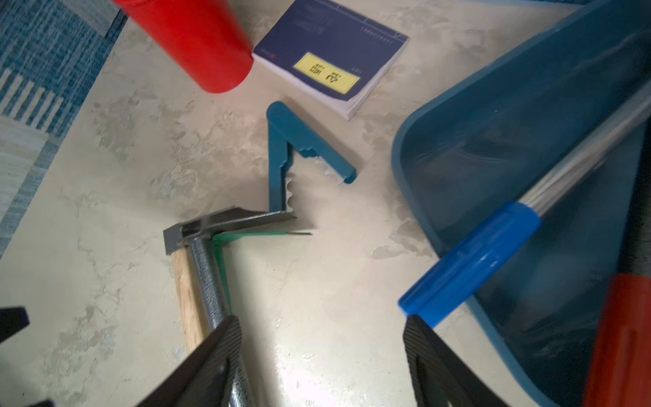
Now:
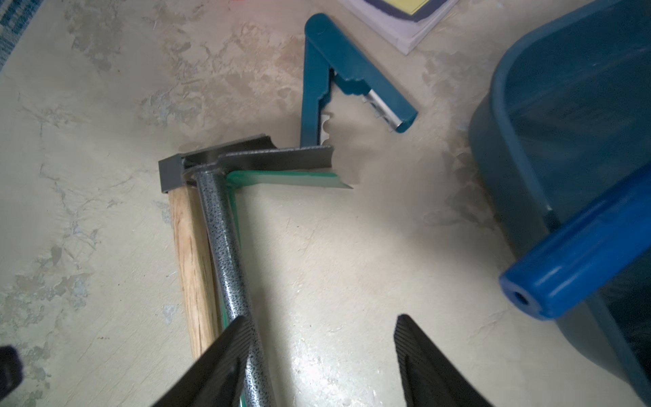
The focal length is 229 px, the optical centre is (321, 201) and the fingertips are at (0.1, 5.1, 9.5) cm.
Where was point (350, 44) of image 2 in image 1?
[300, 122]
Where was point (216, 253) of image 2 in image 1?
[205, 301]
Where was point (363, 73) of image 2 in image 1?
[312, 143]
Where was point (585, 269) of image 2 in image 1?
[443, 294]
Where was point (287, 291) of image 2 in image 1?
[268, 326]
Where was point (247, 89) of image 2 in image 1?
[229, 162]
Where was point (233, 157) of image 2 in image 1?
[212, 227]
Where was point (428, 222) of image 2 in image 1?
[377, 255]
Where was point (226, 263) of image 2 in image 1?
[213, 308]
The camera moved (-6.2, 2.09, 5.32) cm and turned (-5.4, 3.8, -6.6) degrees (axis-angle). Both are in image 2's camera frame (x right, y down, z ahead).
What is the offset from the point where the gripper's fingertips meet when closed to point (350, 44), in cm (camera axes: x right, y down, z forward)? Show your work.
Same point in image 1: (300, 122)
Lens distortion: small
With the camera's turn undone = (300, 122) rotated by (5.4, -3.8, 6.6) degrees = (294, 93)
Parallax in x = 294 - 350 = -56 px
Pixels from centre = 294 - 321 = -27 px
Depth = (focal length * move right - pixels from centre * move ahead) / parallax = (229 * (-6.2) - (-27) * 5.32) / (-56) = (-1419.8 - (-143.64)) / (-56) = -1276.16 / (-56) = 22.8 cm
Right of the camera ~ 2.8 cm
Down from the camera ~ -14.5 cm
Offset = (right, down, depth) - fingertips = (2.8, -14.5, 22.8) - (0.1, 5.1, 9.5) = (2.7, -19.6, 13.3) cm
Between the fingers? no
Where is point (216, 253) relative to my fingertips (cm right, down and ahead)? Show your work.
Same point in image 1: (205, 301)
Lens distortion: small
With the camera's turn undone = (205, 301) rotated by (5.4, -3.8, 6.6) degrees = (180, 265)
Parallax in x = 180 - 216 = -36 px
Pixels from centre = 180 - 321 = -141 px
Depth = (focal length * move right - pixels from centre * move ahead) / parallax = (229 * (-6.2) - (-141) * 5.32) / (-36) = (-1419.8 - (-750.12)) / (-36) = -669.68 / (-36) = 18.6 cm
Right of the camera ~ -8.6 cm
Down from the camera ~ 3.9 cm
Offset = (right, down, depth) - fingertips = (-8.6, 3.9, 18.6) - (0.1, 5.1, 9.5) = (-8.7, -1.2, 9.1) cm
Between the fingers? no
